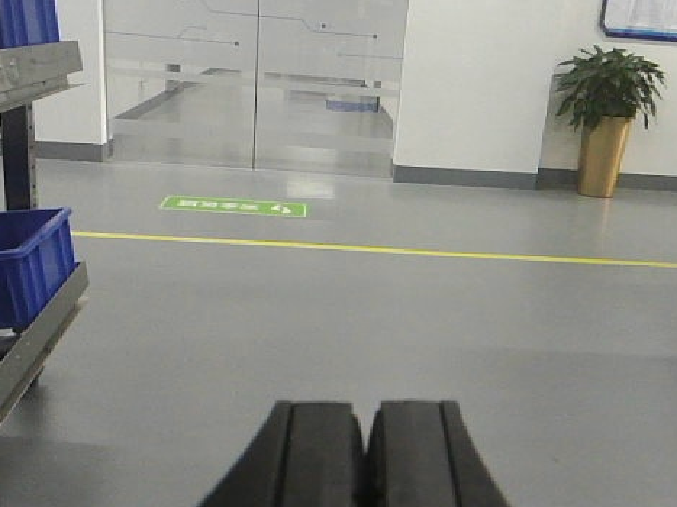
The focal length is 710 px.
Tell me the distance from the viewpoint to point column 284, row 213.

Point column 284, row 213 sits about 364cm away.

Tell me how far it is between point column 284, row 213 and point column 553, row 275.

They're about 138cm apart.

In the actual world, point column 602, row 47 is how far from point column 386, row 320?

Roughly 310cm.

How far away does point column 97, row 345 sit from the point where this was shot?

I'd estimate 216cm.

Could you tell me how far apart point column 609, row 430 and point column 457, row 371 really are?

I get 46cm.

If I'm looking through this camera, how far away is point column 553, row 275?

Looks like 301cm.

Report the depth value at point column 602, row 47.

Maybe 461cm.

